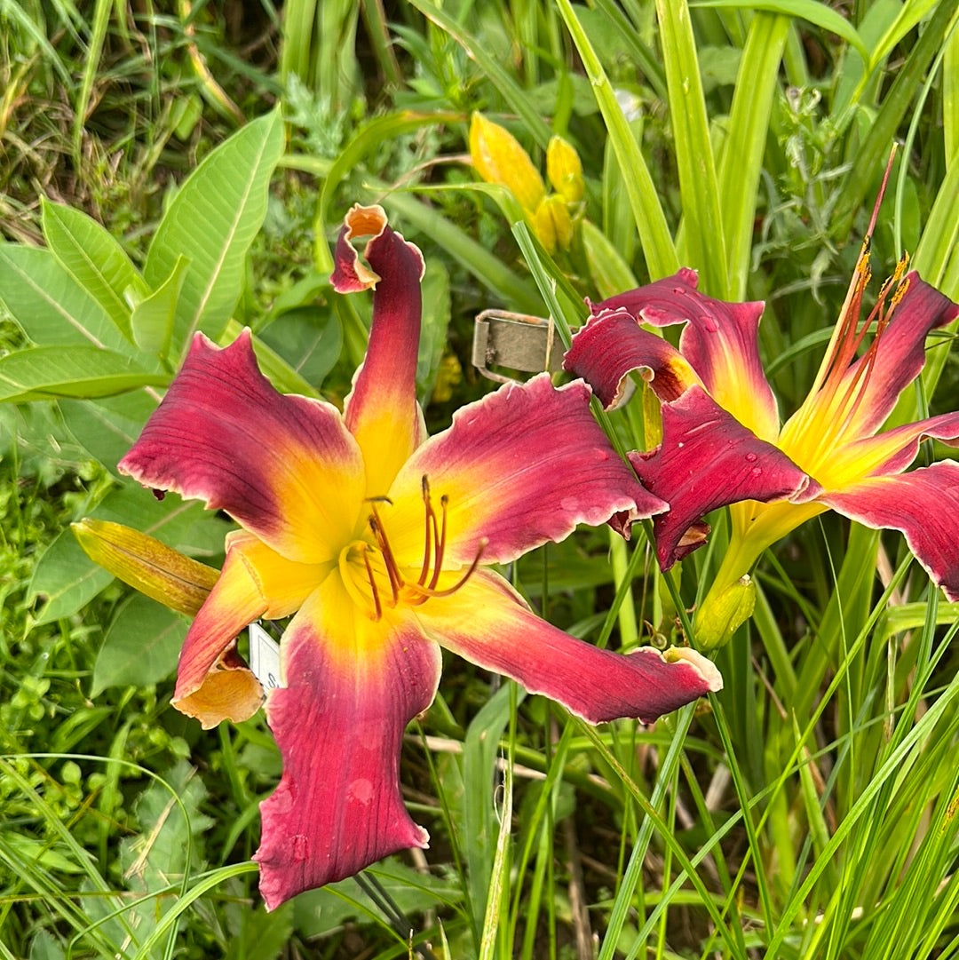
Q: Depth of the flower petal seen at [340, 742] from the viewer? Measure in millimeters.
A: Estimated at 406 millimeters.
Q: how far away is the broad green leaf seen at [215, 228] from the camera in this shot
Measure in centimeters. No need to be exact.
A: Close to 51 centimeters.
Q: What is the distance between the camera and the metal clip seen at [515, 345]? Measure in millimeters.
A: I'd say 507 millimeters.
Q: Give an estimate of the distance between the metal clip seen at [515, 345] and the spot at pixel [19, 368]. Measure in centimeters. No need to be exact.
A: approx 16 centimeters
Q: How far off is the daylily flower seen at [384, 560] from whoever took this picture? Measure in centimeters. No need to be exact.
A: Somewhere near 44 centimeters.
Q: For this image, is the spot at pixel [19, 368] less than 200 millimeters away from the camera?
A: no
